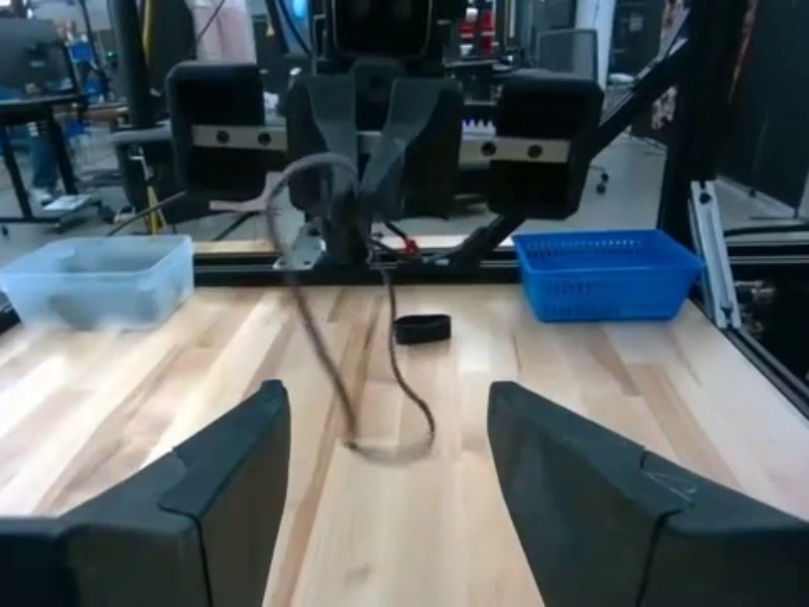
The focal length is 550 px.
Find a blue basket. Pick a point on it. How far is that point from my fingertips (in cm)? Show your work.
Where the fingertips would meet: at (392, 404), depth ≈ 11.0 cm
Blue basket: at (616, 275), depth ≈ 48.5 cm
Forward = object depth - fingertip depth = 48.5 - 11.0 = 37.5 cm
Right of the fingertips ≈ 23.5 cm
Down from the fingertips ≈ -4.8 cm
Distance = √(forward² + right² + down²) = √(37.5² + 23.5² + (-4.8)²) = 44.5 cm
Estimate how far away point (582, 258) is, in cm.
58.0
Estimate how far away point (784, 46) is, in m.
2.945
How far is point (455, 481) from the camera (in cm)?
33.9
